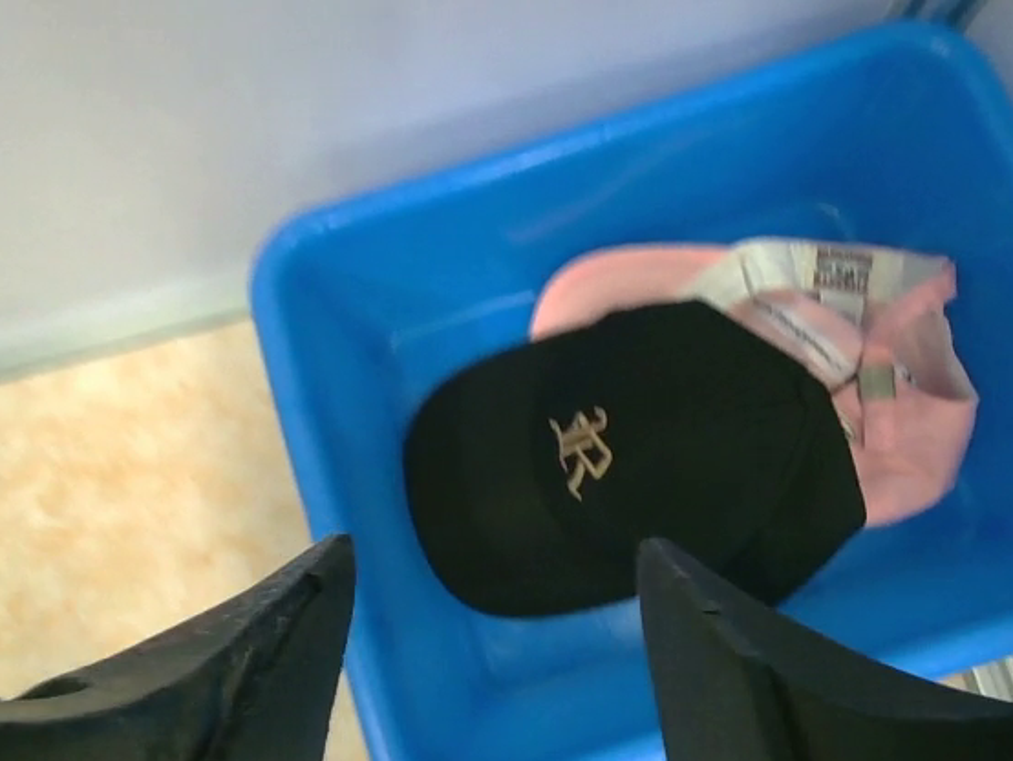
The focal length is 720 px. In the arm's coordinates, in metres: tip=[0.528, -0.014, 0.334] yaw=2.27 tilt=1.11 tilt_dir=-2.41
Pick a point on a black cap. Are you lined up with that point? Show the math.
Black cap: pixel (651, 421)
Where the gripper would land if lowered vertically: (539, 592)
Error right in the image ≈ 0.061 m
Error up in the image ≈ 0.085 m
Image right, in the arm's axes = (cos(yaw), sin(yaw)) = (cos(2.27), sin(2.27)) = (-0.644, 0.765)
Image up, in the arm's axes = (-sin(yaw), cos(yaw)) = (-0.765, -0.644)
Move = error right · image right + error up · image up = 0.061 · (-0.644, 0.765) + 0.085 · (-0.765, -0.644) = (-0.104, -0.008) m
New position = tip + move = (0.528, -0.014) + (-0.104, -0.008) = (0.424, -0.022) m
Length of the move = √((-0.104)² + (-0.008)²) = 0.104 m
Lined up (within 0.02 m)? 0.104 ≥ 0.02, so no
